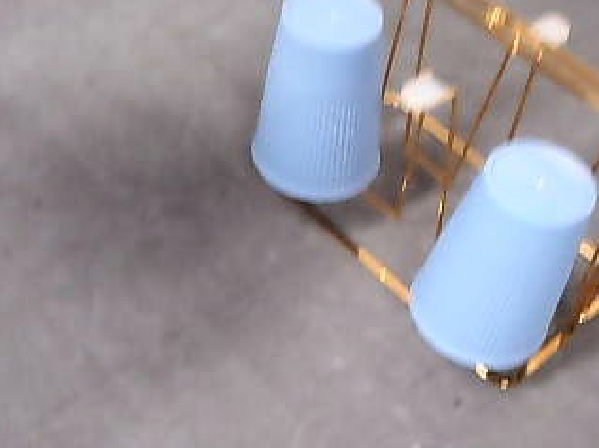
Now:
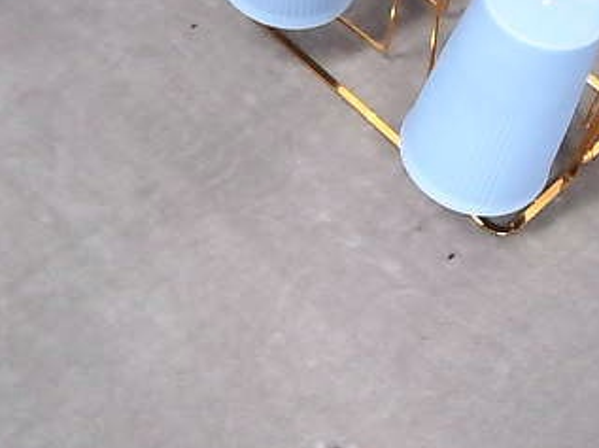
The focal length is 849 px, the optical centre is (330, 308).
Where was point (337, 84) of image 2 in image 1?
[353, 246]
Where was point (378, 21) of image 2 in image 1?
[391, 192]
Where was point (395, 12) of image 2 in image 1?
[406, 185]
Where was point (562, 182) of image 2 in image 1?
[561, 337]
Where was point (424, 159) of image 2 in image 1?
[432, 313]
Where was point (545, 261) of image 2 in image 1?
[546, 412]
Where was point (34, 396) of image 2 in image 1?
out of view
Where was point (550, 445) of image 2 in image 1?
out of view
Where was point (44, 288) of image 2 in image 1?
[72, 423]
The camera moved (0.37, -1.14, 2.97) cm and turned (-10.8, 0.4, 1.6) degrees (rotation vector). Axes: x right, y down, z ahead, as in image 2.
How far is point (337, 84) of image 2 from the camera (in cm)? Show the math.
Match in image 1: (353, 246)
Lens distortion: small
Without the rotation = (353, 246) rotated by (10.8, -0.4, -1.6) degrees = (344, 80)
Disparity in x = 344 - 337 = 7 px, too small to triangulate
Depth ≈ 51.2 cm
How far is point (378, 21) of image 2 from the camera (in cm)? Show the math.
Match in image 1: (391, 192)
Lens distortion: small
Without the rotation = (391, 192) rotated by (10.8, -0.4, -1.6) degrees = (382, 21)
Disparity in x = 382 - 378 = 4 px, too small to triangulate
Depth ≈ 53.4 cm
